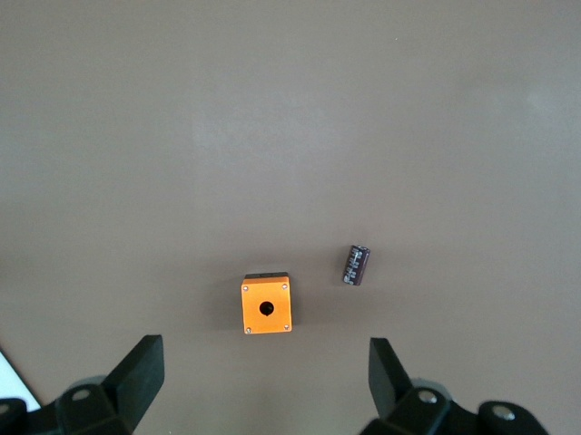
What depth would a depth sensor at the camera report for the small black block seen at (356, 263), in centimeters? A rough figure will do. 56 cm
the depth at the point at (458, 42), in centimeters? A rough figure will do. 56 cm
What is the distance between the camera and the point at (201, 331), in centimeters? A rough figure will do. 59 cm
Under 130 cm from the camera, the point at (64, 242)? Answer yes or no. Yes
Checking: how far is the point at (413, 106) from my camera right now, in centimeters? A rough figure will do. 56 cm
